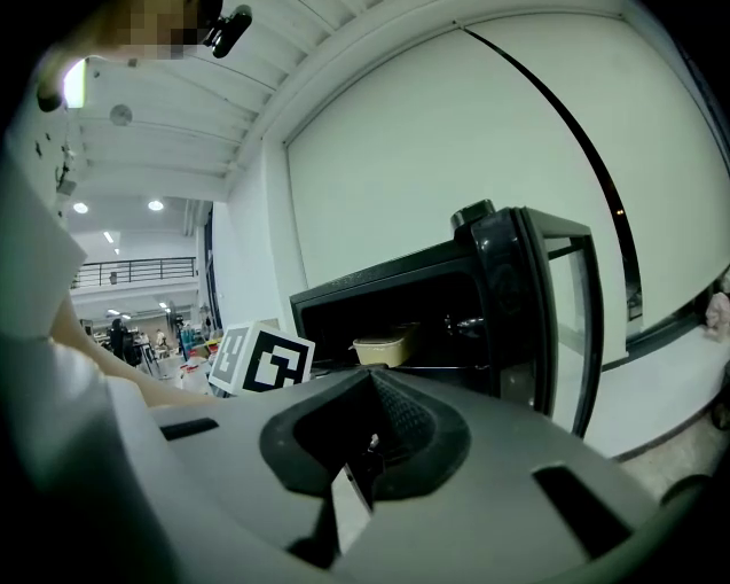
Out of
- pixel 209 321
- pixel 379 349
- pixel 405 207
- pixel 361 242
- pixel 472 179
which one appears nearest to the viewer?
pixel 379 349

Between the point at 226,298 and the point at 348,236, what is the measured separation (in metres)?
2.236

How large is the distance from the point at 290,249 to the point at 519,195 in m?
1.392

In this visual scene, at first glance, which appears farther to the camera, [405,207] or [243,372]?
[405,207]

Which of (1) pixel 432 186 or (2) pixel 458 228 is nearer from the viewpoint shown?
(2) pixel 458 228

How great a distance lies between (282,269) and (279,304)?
10.00 inches

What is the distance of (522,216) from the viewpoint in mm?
82

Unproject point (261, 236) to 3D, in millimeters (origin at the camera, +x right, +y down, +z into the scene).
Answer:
(-804, -423, 1199)

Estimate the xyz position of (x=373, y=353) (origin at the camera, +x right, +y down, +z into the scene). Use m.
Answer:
(0.015, 0.117, 0.318)

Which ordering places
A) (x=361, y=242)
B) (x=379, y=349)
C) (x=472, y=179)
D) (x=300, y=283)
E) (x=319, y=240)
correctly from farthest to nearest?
(x=300, y=283) → (x=319, y=240) → (x=361, y=242) → (x=472, y=179) → (x=379, y=349)

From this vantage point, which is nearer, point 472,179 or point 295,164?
point 472,179

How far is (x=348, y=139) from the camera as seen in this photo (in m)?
0.889

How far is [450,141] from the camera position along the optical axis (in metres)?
0.572

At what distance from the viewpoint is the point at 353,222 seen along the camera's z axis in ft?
3.096

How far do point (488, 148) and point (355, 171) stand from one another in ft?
2.314

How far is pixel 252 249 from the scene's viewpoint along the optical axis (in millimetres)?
1331

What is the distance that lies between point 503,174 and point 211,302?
6.842 m

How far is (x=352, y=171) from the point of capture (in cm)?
90.5

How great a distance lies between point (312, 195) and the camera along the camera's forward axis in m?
1.132

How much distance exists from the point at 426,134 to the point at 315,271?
1.046 meters

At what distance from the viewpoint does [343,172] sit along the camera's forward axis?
0.946 metres

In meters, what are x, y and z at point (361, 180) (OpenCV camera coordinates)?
(-0.022, -0.630, 0.876)

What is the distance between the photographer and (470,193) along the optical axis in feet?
1.898
